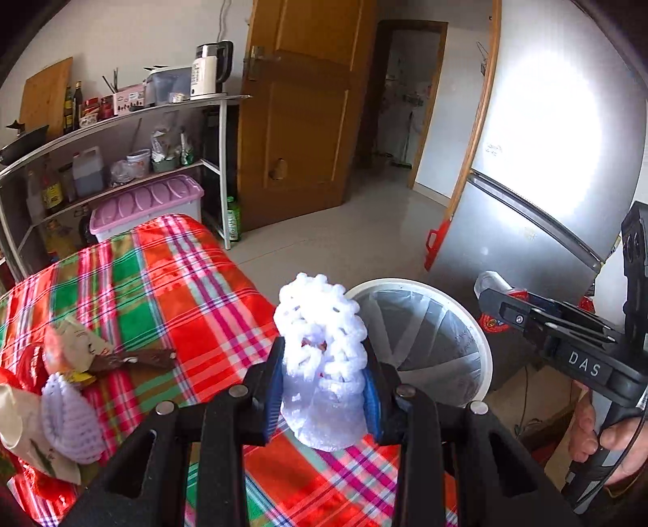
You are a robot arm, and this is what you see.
Q1. How much distance separates the camera from the surface at (290, 244)?
A1. roughly 1272 millimeters

Q2. Is the surface at (198, 179) set back farther from the camera than the surface at (248, 77)? Return a boolean.
A2. true

Q3. Pick the nearer of the surface at (516, 165) and the surface at (396, 124).
A3. the surface at (516, 165)

Q4. farther from camera: the surface at (261, 106) than the surface at (357, 250)? Return a boolean.
A4. false

Q5. what's the real distance the surface at (248, 77) to the surface at (357, 250)
A5. roughly 1030 millimeters

